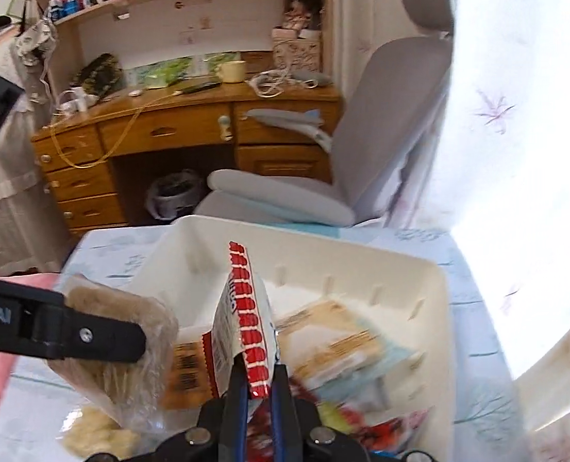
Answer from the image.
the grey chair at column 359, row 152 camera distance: 27.6 inches
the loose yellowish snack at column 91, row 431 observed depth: 8.4 inches
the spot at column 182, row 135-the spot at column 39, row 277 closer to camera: the spot at column 39, row 277
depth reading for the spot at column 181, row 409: 9.1 inches
